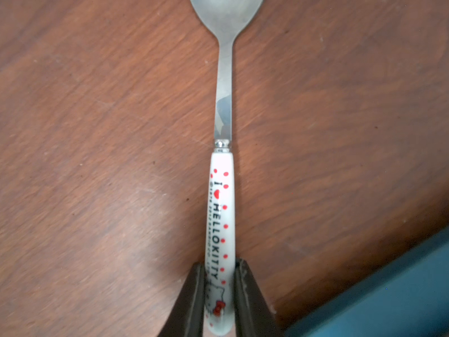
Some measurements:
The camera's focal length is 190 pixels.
### From the hand camera, give the spoon near <225, 15>'s vertical offset from the gripper centerline.
Up 10.5 cm.

### After a 7.4 cm push forward along its pointing axis, is the end effector still shy of the spoon near <225, 15>?
No.

### How far must the arm move sideways so the gripper is aligned with the spoon near <225, 15>?
Right 0.1 cm.

